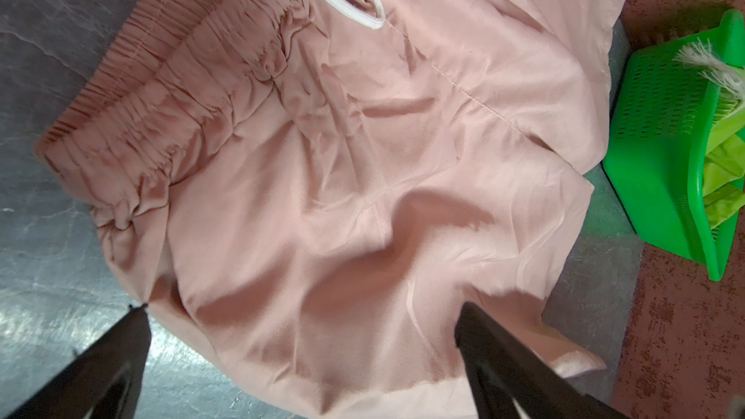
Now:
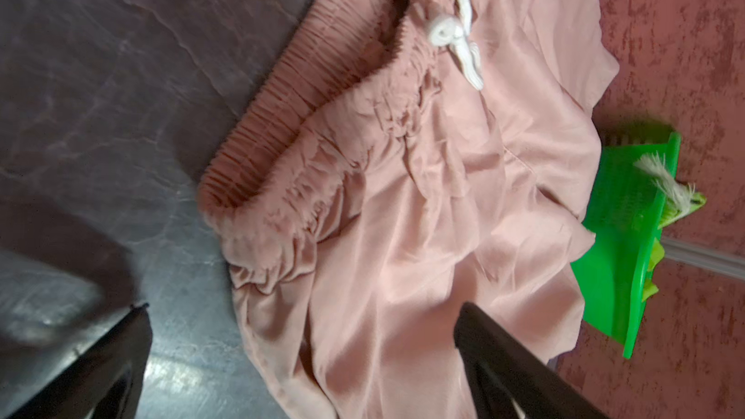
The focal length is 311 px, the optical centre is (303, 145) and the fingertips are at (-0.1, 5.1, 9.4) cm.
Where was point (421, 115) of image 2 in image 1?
[287, 56]
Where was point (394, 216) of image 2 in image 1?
[285, 163]
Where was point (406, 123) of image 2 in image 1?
[265, 65]
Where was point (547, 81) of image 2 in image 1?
[476, 6]
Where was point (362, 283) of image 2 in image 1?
[252, 226]
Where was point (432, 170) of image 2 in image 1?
[319, 113]
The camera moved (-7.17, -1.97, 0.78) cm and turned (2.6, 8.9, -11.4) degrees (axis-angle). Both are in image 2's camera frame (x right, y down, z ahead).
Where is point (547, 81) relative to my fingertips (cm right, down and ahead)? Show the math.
In image 1: (476, 6)
Lens distortion: small
With the camera's turn undone = (476, 6) rotated by (-2.6, -8.9, 11.4) degrees = (435, 61)
Shift in x = 435 - 547 = -112 px
Pixels from centre = 435 - 303 = 132 px
Depth = (focal length · move right - pixels from centre · move ahead) / shift = (311 · (-7.17) - 132 · 0.78) / (-112) = (-2229.87 - 102.96) / (-112) = -2332.83 / (-112) = 20.8 cm
Right of the camera ≈ 16.3 cm
Down from the camera ≈ -4.0 cm
From the fingertips = (right, down, depth) - fingertips = (16.3, -4.0, 20.8) - (-0.1, 5.1, 9.4) = (16.4, -9.1, 11.4) cm
Is that point where the fingertips would close? no
